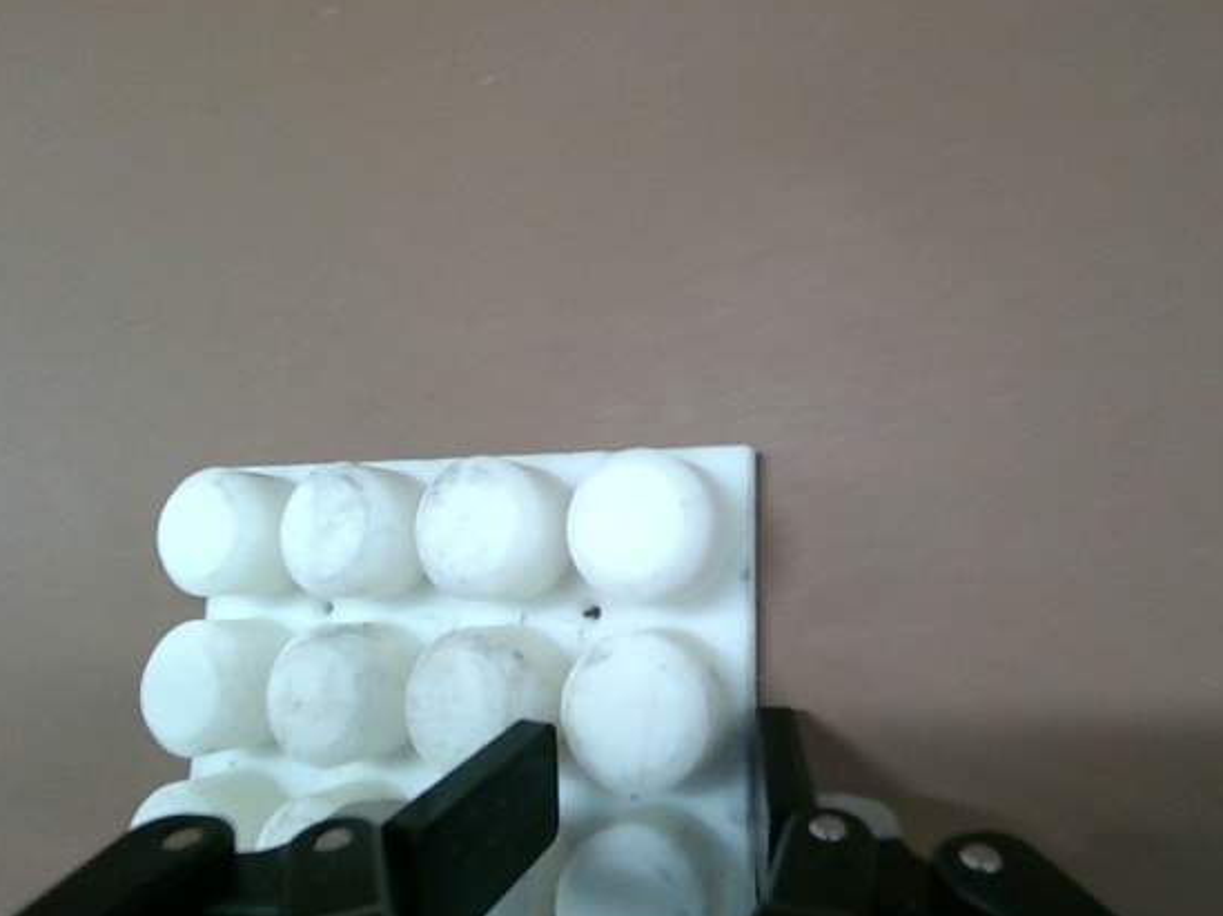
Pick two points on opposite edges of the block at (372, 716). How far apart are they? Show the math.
True span ≈ 12.3 cm
Edges: (146, 720), (754, 710)
Span in pixels = √((754 − 146)² + (720 − 710)²) = 608 px
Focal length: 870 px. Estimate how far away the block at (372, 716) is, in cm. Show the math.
Depth = focal length × true span ÷ span in pixels = 870 × 12.3 ÷ 608 = 17.6 cm
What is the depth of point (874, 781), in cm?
15.6
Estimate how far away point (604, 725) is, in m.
0.150
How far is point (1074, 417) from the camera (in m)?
0.156
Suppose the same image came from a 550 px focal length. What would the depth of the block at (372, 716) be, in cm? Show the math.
Depth = focal length × true span ÷ span in pixels = 550 × 12.3 ÷ 608 = 11.1 cm
